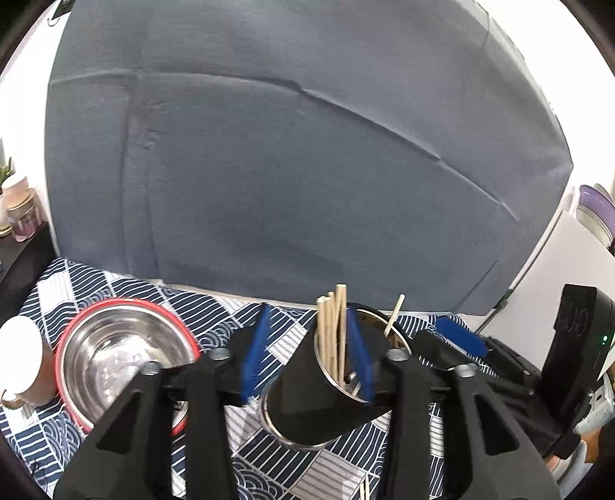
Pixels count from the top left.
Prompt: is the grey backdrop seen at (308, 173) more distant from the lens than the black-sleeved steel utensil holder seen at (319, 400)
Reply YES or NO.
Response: YES.

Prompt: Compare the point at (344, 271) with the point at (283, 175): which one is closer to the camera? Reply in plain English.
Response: The point at (283, 175), I think.

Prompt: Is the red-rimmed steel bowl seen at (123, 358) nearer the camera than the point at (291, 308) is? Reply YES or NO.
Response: YES.

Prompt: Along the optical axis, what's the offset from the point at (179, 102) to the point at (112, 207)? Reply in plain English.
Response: Roughly 5.2 cm farther from the camera.

